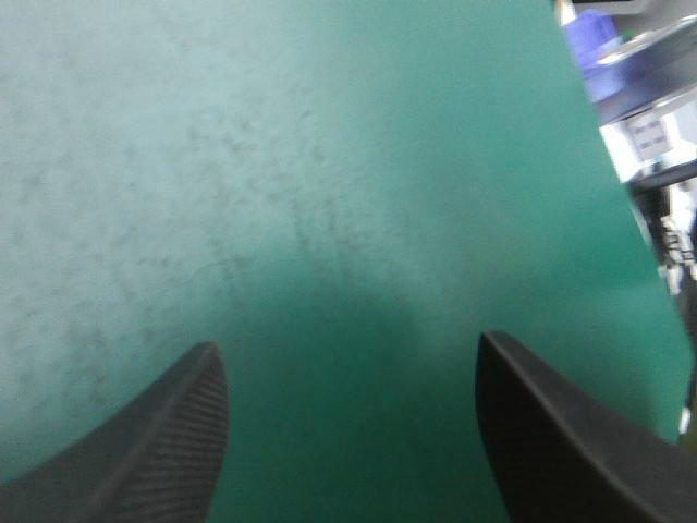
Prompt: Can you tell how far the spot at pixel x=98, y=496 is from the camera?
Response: 2.5 inches

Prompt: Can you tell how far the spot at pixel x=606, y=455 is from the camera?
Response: 2.8 inches

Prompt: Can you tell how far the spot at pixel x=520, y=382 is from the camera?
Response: 3.7 inches

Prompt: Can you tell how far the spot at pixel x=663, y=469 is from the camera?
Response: 2.6 inches

